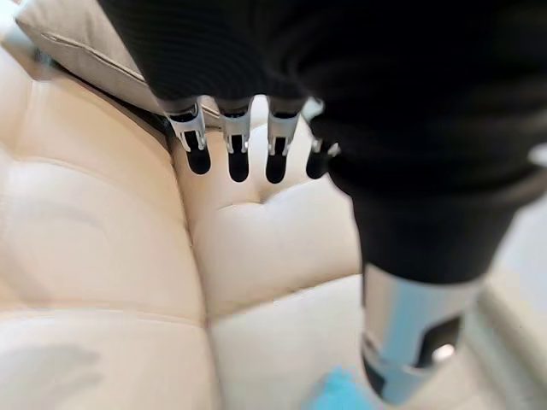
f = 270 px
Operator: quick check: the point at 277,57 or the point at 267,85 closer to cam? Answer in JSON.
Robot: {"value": "point at 277,57"}
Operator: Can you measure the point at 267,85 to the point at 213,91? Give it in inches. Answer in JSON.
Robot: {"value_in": 0.7}
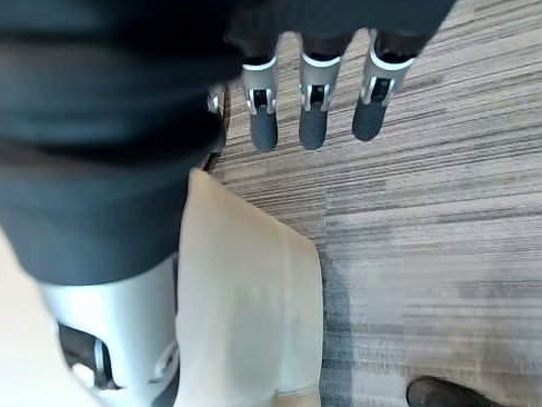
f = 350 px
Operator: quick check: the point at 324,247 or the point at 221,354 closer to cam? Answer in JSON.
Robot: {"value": "point at 221,354"}
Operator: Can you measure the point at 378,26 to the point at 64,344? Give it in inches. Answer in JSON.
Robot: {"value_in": 3.7}
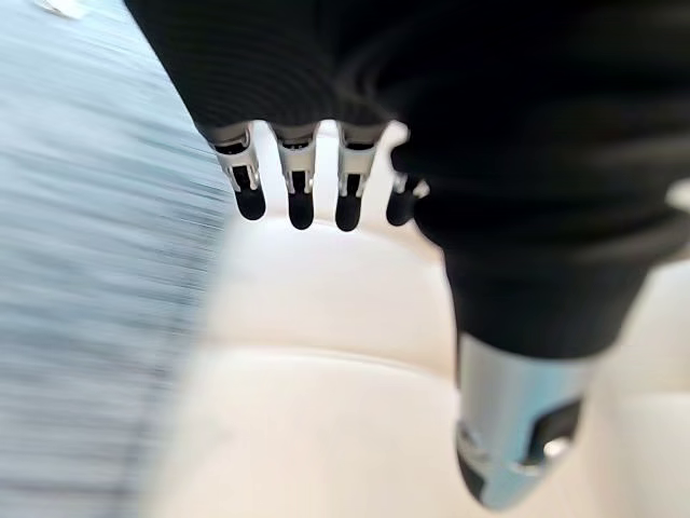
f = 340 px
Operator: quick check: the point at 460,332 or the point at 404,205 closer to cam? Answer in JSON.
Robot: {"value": "point at 460,332"}
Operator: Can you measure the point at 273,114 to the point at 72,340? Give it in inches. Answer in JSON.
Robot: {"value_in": 23.5}
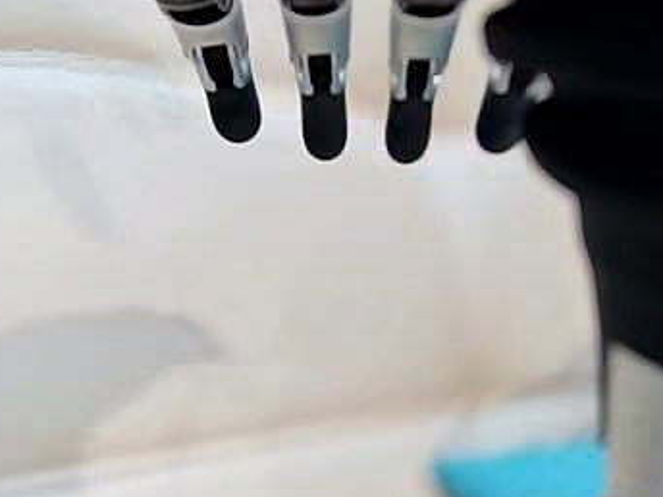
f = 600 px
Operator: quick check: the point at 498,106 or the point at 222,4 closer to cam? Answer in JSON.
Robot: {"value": "point at 222,4"}
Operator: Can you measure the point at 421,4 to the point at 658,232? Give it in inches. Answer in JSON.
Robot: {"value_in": 3.7}
